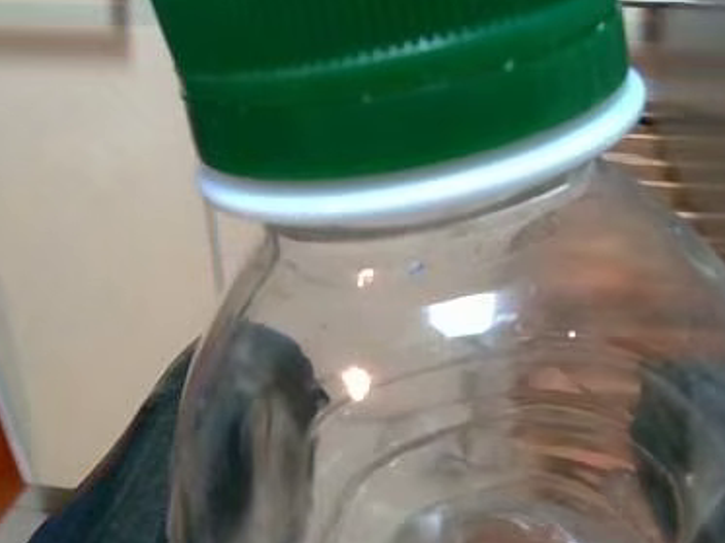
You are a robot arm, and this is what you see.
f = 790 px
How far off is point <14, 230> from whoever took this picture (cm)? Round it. 79cm.
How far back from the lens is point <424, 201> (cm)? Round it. 6cm.
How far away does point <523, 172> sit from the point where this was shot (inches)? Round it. 2in.
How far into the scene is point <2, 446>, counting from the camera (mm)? 1006mm.
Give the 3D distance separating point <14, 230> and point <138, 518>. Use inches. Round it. 31in.
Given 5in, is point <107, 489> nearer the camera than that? Yes.
